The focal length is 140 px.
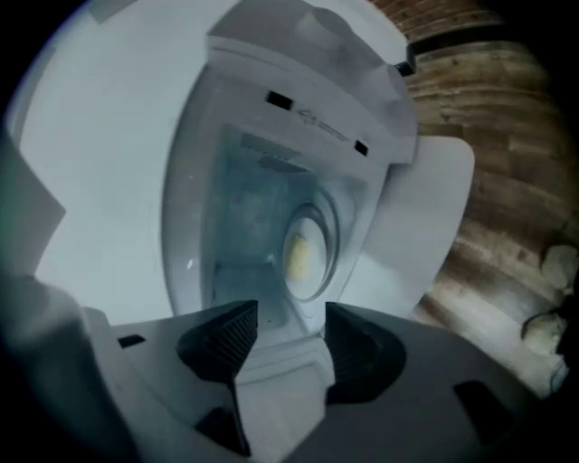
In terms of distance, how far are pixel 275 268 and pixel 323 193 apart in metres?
0.272

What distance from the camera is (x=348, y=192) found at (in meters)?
0.200

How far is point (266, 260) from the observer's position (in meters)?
0.438

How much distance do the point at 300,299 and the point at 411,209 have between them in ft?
0.846

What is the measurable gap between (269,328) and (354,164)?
303 millimetres

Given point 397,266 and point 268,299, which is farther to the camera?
point 268,299

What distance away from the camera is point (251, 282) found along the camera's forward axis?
35.3 cm

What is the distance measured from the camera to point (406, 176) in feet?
0.513

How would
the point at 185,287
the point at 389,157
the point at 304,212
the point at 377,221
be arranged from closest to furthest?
the point at 185,287
the point at 389,157
the point at 377,221
the point at 304,212

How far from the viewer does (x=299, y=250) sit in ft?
0.960

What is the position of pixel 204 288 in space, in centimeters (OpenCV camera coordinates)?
(-9.0, 5.8, 12.3)

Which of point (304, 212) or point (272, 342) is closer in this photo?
point (272, 342)

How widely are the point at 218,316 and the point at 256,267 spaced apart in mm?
366

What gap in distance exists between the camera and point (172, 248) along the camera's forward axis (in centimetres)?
9.5

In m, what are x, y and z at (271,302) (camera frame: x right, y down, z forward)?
(-0.043, 0.166, 0.300)

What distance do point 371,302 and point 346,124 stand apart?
0.241 meters

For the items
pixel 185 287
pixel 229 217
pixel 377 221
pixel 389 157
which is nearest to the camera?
pixel 185 287

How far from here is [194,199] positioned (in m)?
0.092

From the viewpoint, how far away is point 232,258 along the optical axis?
38.8cm

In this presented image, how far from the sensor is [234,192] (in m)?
0.322

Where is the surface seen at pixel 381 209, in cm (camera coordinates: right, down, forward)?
(14.4, -3.6, 19.2)

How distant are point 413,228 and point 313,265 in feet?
0.578

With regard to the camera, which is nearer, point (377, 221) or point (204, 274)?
point (204, 274)
